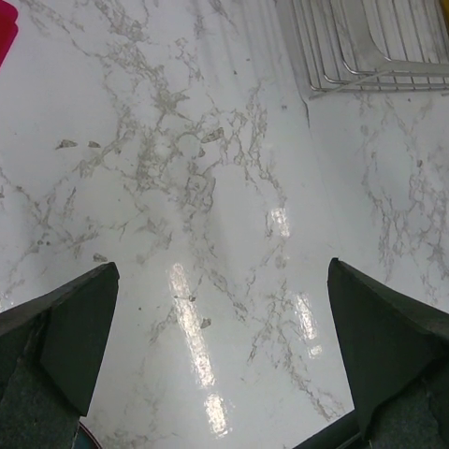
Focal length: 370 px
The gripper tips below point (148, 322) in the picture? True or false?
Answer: false
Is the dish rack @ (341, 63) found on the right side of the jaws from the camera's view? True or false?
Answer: true
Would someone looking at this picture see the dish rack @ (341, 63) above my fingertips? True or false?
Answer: true
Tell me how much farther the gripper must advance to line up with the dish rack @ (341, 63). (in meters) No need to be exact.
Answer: roughly 0.33 meters
